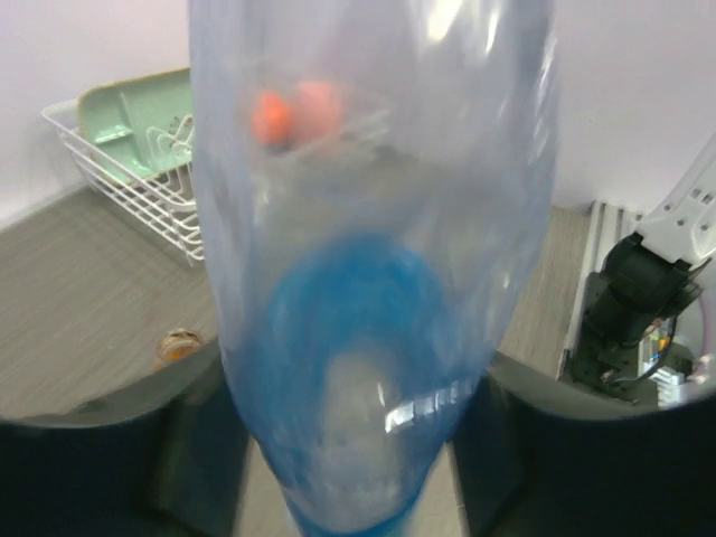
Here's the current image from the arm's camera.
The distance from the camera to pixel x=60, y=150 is 0.634m.
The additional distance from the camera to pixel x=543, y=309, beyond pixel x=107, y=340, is 0.103m.
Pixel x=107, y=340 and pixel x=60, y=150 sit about 0.345m from each other.
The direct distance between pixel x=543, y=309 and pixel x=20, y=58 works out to 0.739m.
